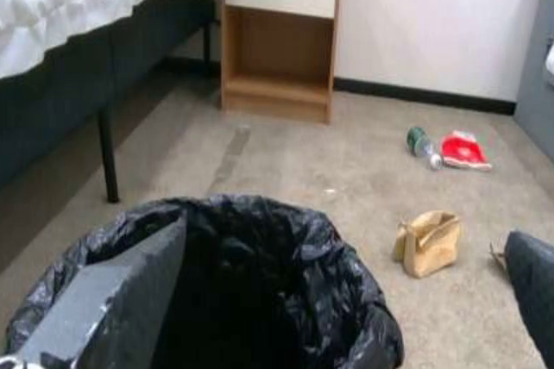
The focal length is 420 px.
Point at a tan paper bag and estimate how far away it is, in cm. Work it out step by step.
Position in the image: (426, 239)
Opposite edges: (394, 258), (461, 228)
Size in the image = sqrt((461 - 394)^2 + (258 - 228)^2) = 73 px
True size ≈ 16.8 cm
Distance = focal length * true size / size in the image = 420 * 16.8 / 73 = 96.7 cm
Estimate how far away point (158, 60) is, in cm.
111.5
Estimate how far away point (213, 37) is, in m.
1.81
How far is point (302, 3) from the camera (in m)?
1.38
